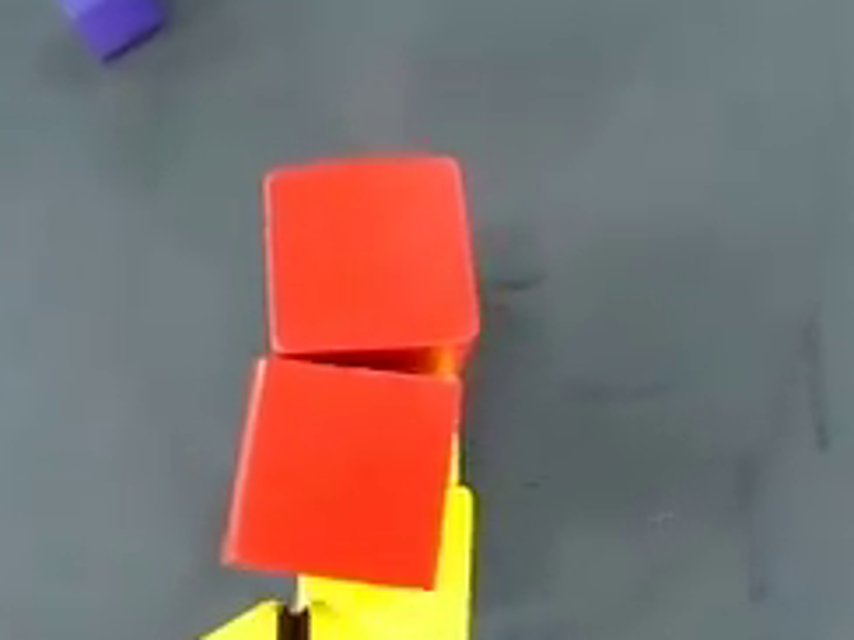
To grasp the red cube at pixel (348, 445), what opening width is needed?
2.9 cm
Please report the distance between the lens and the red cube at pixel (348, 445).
10.3 cm
